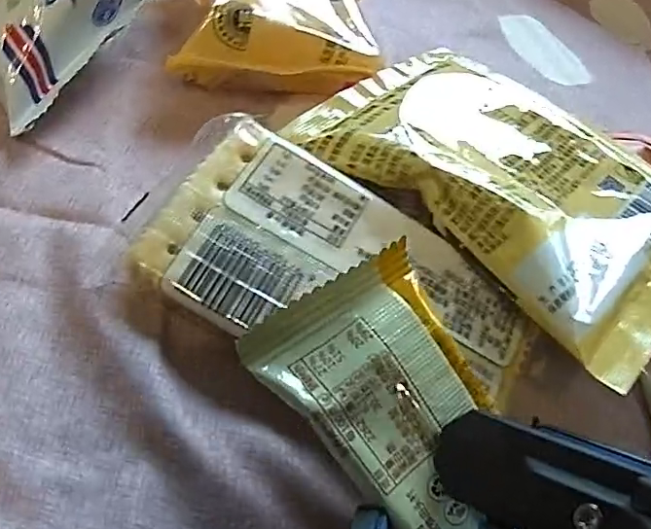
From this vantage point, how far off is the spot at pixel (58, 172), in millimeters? Approx. 159 mm.
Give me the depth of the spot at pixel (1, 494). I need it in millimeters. Approx. 99 mm.
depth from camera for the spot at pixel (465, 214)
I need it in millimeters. Approx. 152 mm.
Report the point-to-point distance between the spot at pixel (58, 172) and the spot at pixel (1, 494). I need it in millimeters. Approx. 92 mm.
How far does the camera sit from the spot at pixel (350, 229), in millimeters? Approx. 152 mm.
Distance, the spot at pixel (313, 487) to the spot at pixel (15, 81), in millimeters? Approx. 144 mm.
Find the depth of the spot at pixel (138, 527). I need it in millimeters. Approx. 104 mm.
